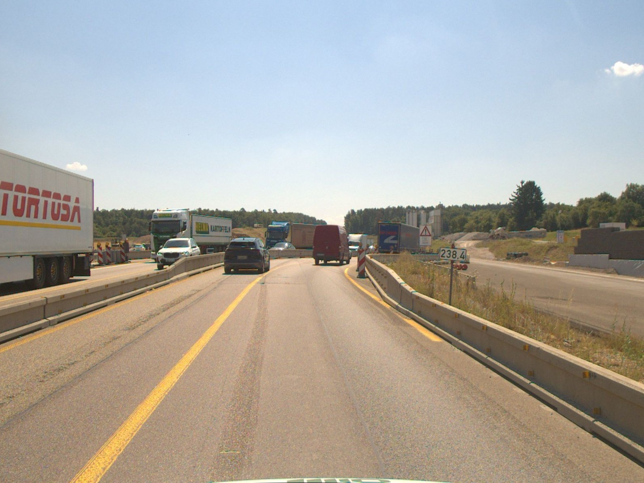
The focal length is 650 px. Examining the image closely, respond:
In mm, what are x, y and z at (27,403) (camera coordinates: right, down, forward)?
(-2682, 1410, 5862)

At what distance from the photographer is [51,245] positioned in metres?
22.2

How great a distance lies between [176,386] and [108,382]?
751 millimetres

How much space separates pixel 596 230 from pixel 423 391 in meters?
79.2

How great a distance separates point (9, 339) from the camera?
10007 mm

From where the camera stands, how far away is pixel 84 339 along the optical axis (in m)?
9.92

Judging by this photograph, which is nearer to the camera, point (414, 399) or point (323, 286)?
point (414, 399)

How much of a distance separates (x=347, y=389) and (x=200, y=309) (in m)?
8.03

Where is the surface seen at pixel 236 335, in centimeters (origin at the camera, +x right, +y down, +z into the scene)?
(-138, 144, 1043)

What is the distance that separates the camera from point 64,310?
1206cm

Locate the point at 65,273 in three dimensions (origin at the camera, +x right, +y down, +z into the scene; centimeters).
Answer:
(-960, 116, 2402)

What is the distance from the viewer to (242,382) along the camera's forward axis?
6867 millimetres

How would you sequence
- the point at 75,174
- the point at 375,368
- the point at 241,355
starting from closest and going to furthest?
the point at 375,368 → the point at 241,355 → the point at 75,174

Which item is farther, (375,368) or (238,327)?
(238,327)

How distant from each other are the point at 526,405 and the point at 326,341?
4.04 metres

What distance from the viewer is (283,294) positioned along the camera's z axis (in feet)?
60.0

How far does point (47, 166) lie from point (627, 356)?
1827 centimetres

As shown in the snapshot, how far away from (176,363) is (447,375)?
325 centimetres

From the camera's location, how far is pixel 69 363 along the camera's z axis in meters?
7.90

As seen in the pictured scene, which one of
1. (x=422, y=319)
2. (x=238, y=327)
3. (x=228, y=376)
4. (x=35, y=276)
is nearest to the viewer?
(x=228, y=376)

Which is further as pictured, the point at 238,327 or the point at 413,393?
the point at 238,327

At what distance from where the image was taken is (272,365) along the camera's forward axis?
7.92 metres

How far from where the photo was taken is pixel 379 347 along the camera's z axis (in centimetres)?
953
